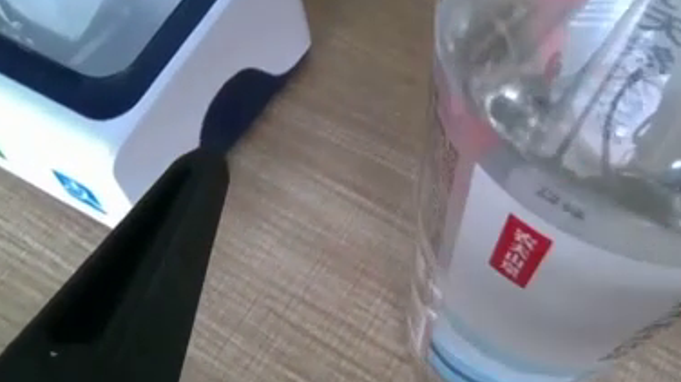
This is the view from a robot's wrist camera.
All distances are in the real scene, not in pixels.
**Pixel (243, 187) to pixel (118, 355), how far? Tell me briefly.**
Estimated: 14.9 cm.

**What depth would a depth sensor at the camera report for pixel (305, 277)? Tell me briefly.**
Approximately 20.9 cm.

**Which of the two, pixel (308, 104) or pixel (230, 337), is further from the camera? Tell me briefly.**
Pixel (308, 104) sits farther back.

